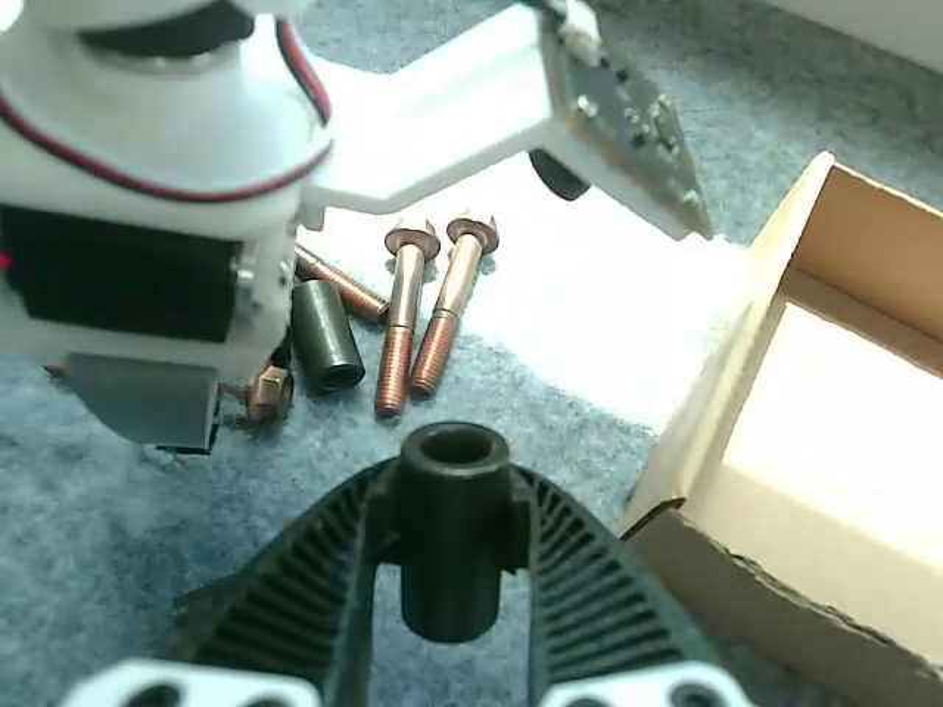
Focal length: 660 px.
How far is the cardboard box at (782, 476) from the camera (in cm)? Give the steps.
Actual span: about 14.8 cm
Opposite edges: (782, 203), (782, 660)
Span in pixels = 660 - 203 = 457 px
Depth = focal length * actual span / span in pixels = 660 * 14.8 / 457 = 21.4 cm
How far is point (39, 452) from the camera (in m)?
0.19
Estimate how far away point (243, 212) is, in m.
0.10
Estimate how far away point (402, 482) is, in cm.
11.3
